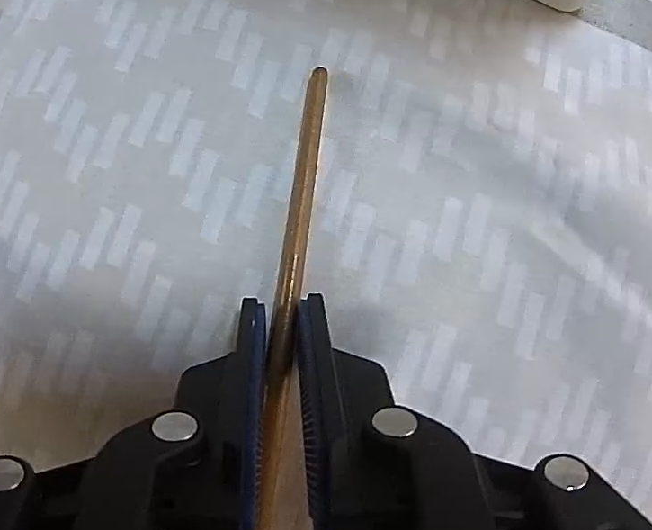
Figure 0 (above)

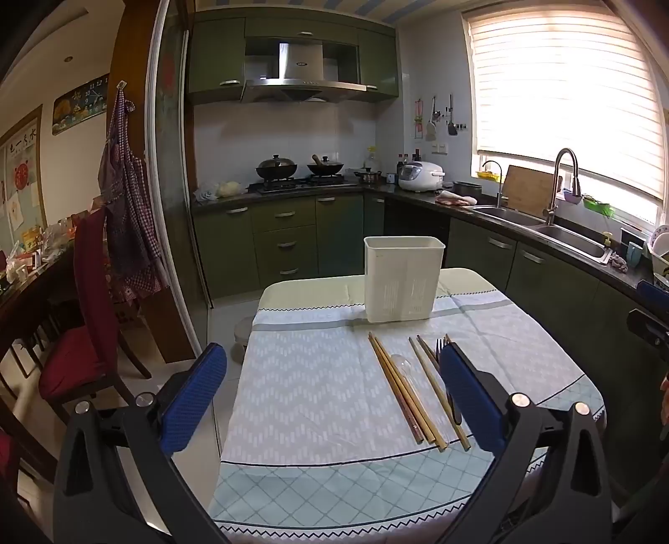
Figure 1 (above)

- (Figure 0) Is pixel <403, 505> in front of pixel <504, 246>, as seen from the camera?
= Yes.
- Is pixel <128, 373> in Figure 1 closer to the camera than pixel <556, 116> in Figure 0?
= No.
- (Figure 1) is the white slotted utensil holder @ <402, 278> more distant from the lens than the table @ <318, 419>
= Yes.
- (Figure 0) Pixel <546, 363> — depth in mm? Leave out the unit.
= 133
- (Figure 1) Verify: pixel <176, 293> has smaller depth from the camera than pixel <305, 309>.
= No.
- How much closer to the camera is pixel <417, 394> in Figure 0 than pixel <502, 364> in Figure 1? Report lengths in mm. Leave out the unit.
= 230
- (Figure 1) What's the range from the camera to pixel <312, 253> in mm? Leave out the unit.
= 2009
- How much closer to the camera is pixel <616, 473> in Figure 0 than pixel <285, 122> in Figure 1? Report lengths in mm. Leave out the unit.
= 1863
